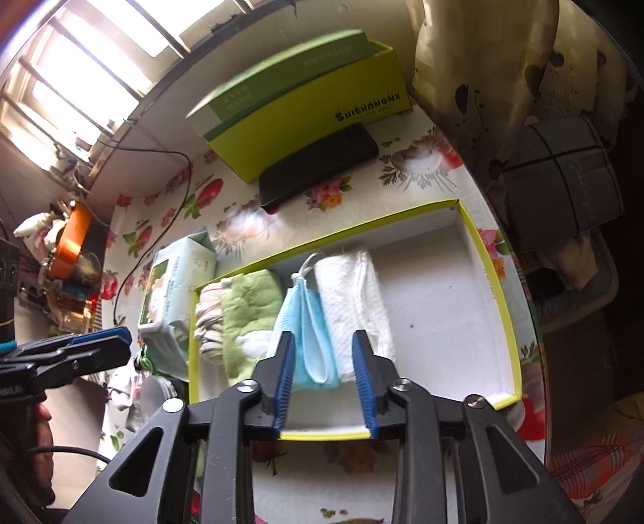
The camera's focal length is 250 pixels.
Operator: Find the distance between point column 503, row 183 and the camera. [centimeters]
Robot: 31.7
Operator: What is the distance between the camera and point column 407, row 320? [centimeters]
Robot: 18.1
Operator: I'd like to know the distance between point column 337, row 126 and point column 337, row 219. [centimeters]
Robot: 14.9
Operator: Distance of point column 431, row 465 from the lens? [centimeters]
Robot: 4.3
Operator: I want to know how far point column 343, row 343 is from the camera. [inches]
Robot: 6.5
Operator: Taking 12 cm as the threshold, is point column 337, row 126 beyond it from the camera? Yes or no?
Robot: yes
